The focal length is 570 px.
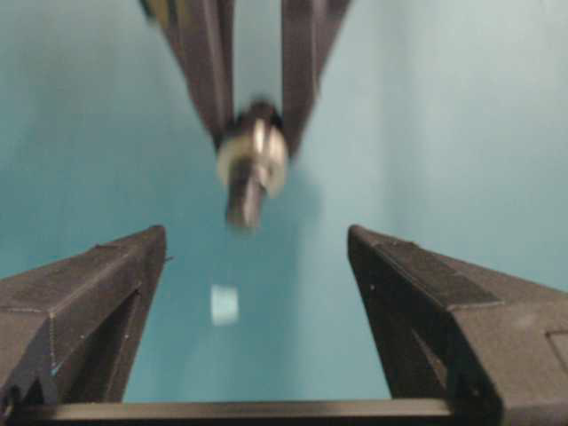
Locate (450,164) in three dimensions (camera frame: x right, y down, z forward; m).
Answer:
(0.071, -0.018, 0.226)

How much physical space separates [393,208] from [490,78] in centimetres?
7.5

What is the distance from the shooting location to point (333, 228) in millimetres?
215

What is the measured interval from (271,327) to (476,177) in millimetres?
101

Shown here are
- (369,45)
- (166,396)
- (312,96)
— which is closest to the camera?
(312,96)

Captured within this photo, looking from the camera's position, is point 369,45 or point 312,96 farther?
point 369,45

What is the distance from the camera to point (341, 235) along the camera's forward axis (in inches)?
8.43

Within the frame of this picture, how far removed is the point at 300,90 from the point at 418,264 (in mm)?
60

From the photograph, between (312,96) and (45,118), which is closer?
(312,96)

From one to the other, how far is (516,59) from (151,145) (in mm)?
160

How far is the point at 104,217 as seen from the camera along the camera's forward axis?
0.692 feet

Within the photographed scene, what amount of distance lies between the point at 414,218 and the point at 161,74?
11.7cm

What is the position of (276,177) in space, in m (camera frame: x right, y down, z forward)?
(0.001, -0.008, 0.141)

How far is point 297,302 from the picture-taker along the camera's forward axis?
0.673 feet

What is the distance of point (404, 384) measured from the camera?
0.385 feet

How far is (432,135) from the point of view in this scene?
230 millimetres

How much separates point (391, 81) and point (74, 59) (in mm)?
132

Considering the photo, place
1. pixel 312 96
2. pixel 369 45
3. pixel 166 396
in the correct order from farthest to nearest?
pixel 369 45
pixel 166 396
pixel 312 96

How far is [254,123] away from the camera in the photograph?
0.455ft

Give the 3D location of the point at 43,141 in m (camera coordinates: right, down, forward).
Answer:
(-0.090, -0.027, 0.220)

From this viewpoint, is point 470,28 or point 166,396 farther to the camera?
point 470,28

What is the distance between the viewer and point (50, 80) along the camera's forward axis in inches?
9.02

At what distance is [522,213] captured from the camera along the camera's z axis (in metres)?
0.22
